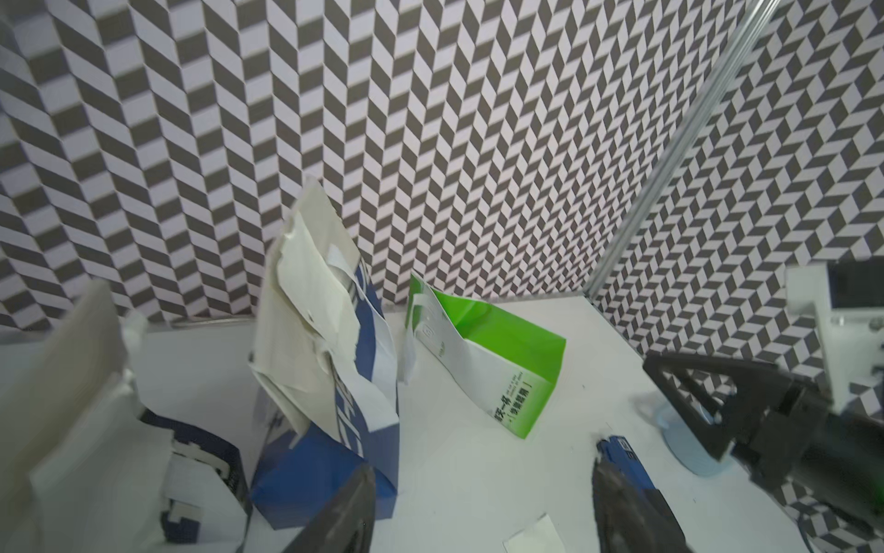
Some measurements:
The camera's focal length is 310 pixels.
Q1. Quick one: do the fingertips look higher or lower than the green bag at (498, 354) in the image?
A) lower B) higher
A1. A

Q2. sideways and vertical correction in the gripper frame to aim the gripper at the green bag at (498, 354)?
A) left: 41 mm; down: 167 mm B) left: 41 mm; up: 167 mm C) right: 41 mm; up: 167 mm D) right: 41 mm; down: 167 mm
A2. D

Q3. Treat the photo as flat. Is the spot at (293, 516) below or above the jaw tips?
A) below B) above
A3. A

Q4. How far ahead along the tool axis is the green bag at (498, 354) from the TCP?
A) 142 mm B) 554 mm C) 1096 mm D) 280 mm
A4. D

